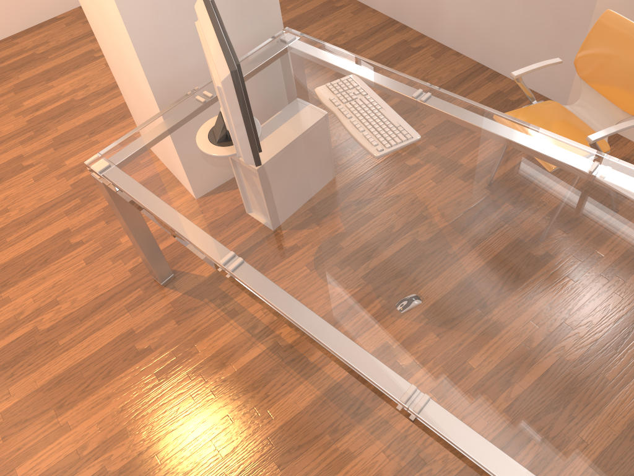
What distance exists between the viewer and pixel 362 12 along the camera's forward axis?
3934 millimetres

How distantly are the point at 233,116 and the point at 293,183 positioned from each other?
302mm

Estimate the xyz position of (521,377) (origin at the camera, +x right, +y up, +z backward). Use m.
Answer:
(0.50, -0.34, -1.34)

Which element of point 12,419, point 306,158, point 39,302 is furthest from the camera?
point 39,302

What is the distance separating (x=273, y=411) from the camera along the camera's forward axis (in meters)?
2.13

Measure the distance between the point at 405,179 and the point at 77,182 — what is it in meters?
2.11

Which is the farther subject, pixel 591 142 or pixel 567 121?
pixel 567 121

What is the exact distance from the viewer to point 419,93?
207cm

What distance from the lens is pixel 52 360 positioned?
7.84ft

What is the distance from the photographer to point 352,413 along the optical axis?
82.3 inches

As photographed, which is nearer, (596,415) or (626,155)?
(596,415)

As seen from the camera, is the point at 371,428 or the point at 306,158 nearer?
the point at 306,158

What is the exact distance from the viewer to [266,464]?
2008 millimetres

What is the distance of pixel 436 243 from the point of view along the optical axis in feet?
5.31

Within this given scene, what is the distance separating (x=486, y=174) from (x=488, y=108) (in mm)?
341

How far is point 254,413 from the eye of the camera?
2.14 meters

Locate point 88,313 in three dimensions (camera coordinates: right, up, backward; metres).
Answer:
(-1.05, -0.35, -2.53)

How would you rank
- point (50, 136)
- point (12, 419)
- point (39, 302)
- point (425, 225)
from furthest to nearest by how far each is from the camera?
point (50, 136)
point (39, 302)
point (12, 419)
point (425, 225)

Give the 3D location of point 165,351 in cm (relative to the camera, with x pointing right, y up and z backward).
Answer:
(-65, -49, -235)

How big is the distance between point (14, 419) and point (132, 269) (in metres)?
0.80

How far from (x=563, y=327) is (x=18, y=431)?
2064mm

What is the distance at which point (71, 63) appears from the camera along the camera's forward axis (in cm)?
394

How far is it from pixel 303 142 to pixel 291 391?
973 mm
